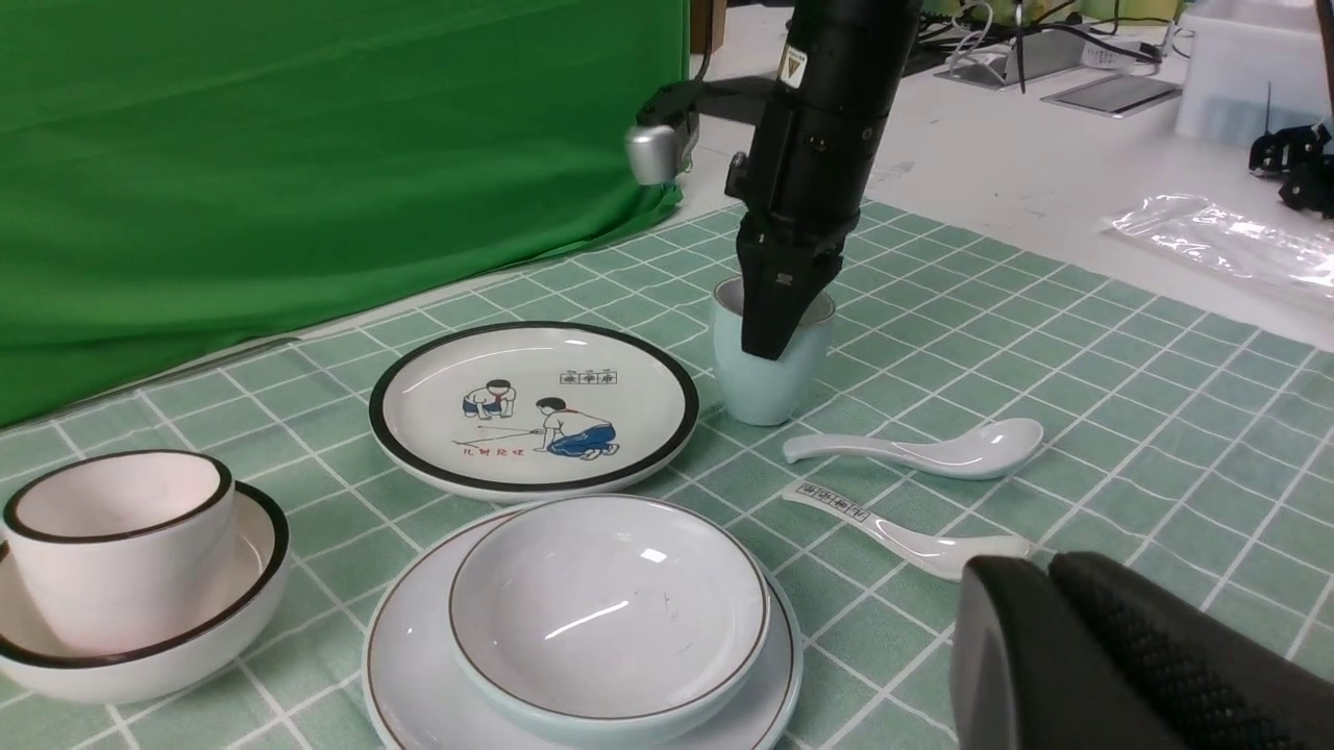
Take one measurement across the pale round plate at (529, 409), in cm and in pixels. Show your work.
True span ~ 18.7 cm
Edges: (373, 428), (696, 392)
Span in the image = sqrt((696 - 373)**2 + (428 - 392)**2) = 325 px
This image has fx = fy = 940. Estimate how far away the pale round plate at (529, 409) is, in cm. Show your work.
Depth = focal length * true span / span in the image = 940 * 18.7 / 325 = 54.1 cm
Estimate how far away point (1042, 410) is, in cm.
62.1
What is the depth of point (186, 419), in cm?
55.4
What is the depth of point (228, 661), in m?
0.371
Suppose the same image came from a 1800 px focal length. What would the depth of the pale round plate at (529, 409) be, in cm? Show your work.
Depth = focal length * true span / span in the image = 1800 * 18.7 / 325 = 103.6 cm
